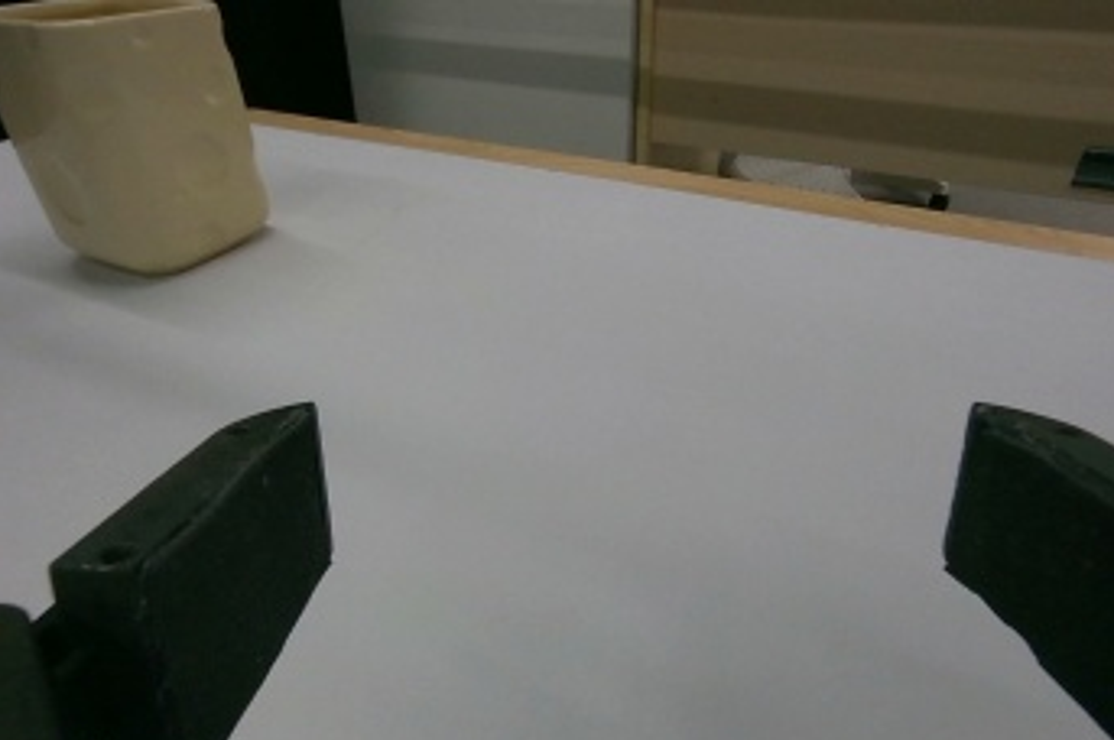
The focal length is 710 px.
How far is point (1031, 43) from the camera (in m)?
1.128
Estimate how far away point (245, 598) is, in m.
0.074
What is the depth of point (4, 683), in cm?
5.2
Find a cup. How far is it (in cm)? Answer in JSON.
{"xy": [108, 73], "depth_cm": 28.3}
